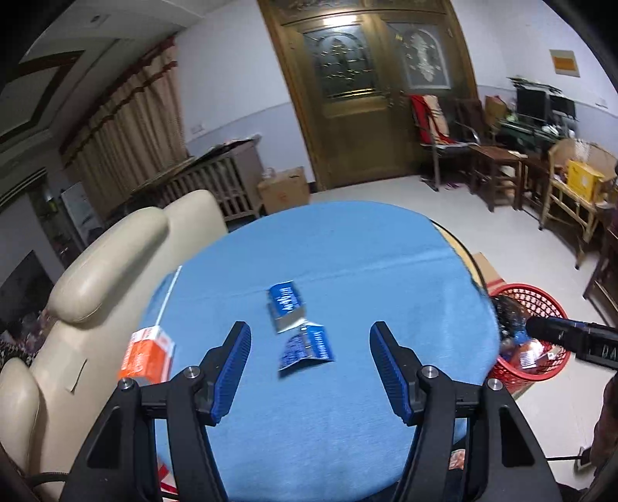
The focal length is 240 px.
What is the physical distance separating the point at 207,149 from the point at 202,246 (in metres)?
2.15

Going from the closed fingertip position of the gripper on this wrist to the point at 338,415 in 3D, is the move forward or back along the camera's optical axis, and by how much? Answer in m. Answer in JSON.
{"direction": "forward", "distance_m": 0.144}

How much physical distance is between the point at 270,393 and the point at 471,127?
3.06 metres

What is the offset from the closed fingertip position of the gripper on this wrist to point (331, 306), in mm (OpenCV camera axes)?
(44, 42, 311)

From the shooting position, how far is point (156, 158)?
2.34 metres

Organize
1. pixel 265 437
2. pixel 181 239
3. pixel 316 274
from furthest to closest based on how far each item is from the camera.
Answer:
pixel 181 239 > pixel 316 274 > pixel 265 437

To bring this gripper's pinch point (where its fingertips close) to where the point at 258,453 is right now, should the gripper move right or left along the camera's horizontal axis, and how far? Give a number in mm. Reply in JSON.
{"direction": "left", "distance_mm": 68}

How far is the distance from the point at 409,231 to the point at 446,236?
0.10 metres

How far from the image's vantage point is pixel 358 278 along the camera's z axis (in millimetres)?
484

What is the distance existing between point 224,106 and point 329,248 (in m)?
2.50

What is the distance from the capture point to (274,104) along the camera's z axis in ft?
6.95

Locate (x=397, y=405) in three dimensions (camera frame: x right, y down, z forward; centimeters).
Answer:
(3.2, 5.1, 7.1)

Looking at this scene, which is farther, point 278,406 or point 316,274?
point 316,274

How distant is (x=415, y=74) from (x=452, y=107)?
558mm

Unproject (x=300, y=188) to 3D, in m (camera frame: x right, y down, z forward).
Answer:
(-0.072, -0.767, 2.274)

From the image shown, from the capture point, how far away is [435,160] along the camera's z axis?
6.019ft

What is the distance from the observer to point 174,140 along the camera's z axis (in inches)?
88.92

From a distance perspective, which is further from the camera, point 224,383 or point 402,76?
point 402,76

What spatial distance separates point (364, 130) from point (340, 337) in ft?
8.38

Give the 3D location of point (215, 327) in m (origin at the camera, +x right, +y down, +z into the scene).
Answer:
(-0.199, 0.133, 0.472)

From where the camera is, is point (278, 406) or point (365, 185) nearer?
point (278, 406)

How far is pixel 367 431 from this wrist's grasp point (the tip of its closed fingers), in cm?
22.4

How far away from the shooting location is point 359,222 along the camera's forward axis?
2.222 ft

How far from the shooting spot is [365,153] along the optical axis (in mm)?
2444

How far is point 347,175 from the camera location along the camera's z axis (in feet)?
8.61

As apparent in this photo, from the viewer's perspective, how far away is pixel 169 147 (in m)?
2.31

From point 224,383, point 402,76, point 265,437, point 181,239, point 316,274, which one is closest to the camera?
point 224,383
